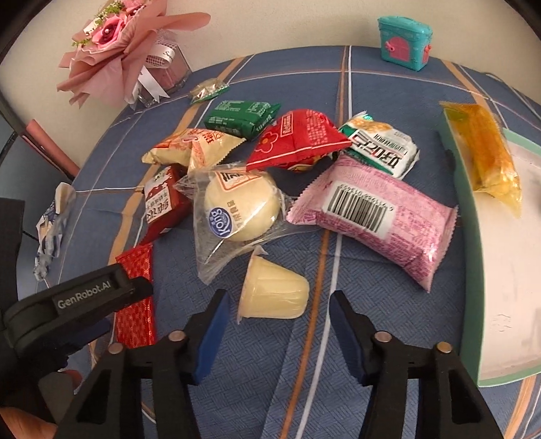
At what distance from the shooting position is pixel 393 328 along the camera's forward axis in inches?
4.27

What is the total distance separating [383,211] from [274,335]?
0.10m

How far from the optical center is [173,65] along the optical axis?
0.36 metres

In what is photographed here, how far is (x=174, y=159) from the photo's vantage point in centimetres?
19.6

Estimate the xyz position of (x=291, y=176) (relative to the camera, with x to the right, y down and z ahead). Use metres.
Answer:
(0.018, -0.037, 0.184)

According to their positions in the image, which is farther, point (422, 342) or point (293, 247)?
point (293, 247)

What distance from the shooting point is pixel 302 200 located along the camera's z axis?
137mm

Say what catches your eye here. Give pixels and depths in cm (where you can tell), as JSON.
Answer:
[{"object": "dark red packet", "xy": [163, 203], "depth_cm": 18.3}, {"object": "pale jelly cup", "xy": [273, 294], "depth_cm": 11.2}, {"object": "orange packet", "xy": [487, 157]}, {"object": "teal toy box", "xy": [403, 43]}, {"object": "pink packet", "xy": [373, 217], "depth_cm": 11.1}, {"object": "clear-wrapped bun", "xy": [241, 210]}]

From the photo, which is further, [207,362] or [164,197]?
[164,197]

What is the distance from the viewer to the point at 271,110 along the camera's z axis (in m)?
0.22

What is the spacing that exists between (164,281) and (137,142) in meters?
0.29

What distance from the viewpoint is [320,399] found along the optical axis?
98 mm

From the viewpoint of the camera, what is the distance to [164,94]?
0.36 m

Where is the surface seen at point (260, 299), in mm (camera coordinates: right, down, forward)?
(-5, 42, 110)

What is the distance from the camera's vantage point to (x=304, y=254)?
149 millimetres

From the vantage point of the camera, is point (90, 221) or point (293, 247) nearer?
point (293, 247)

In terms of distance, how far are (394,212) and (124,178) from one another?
1.124 ft

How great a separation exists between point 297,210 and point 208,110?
24.2 centimetres
